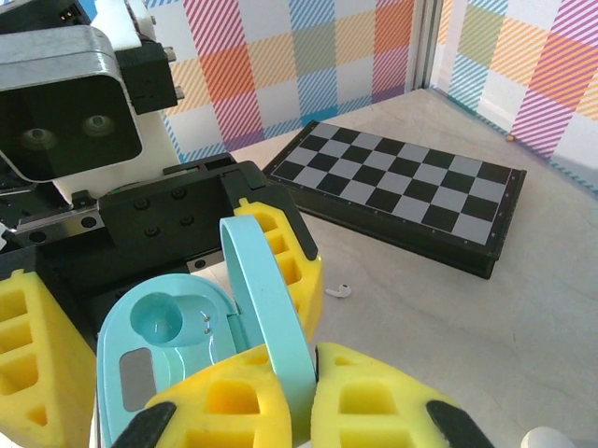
3D dist pixel (86, 165) to pixel (50, 224) = 4.3 cm
dist pixel (480, 157) to pixel (159, 404) = 66.4 cm
depth reading for pixel (86, 165) = 12.6 cm
range pixel (427, 363) to pixel (231, 413) = 37.7 cm
pixel (231, 413) depth (from camera) = 7.2 cm
camera-nearest of pixel (226, 353) and pixel (159, 404) = pixel (159, 404)
pixel (427, 363) z distance from camera = 39.5 cm
